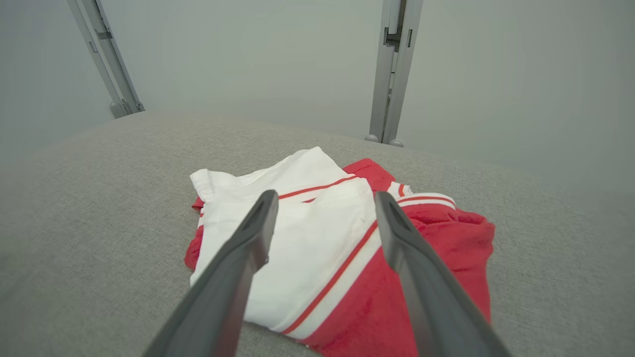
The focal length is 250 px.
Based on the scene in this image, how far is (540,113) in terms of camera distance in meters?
0.50

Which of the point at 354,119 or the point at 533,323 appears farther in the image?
the point at 354,119

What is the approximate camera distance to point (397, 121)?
0.64 m

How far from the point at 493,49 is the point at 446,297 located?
0.60 meters

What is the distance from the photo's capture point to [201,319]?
0.186 ft

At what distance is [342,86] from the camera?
645 millimetres

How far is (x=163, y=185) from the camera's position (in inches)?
11.38

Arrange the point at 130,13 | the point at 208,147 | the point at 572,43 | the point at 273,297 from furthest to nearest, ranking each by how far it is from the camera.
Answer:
the point at 130,13
the point at 572,43
the point at 208,147
the point at 273,297

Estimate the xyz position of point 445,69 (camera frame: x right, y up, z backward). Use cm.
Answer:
(28.4, 23.6, -53.4)

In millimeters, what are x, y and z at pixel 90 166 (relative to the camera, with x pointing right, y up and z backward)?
(-316, 13, -334)

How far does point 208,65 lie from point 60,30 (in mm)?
512

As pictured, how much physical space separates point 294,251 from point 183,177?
208 mm

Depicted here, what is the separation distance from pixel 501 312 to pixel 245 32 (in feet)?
2.55

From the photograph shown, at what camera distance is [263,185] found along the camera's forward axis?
235 mm

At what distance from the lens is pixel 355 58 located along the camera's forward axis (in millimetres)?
596

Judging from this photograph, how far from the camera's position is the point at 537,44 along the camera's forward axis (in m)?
0.45

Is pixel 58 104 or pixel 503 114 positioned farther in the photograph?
pixel 58 104

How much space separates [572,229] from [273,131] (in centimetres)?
39.9

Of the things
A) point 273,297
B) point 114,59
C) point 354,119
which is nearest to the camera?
point 273,297

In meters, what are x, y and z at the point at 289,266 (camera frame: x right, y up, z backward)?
(-0.017, -0.058, -0.158)

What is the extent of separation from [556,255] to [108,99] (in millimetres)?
1316

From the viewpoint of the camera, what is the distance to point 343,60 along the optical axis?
609 mm
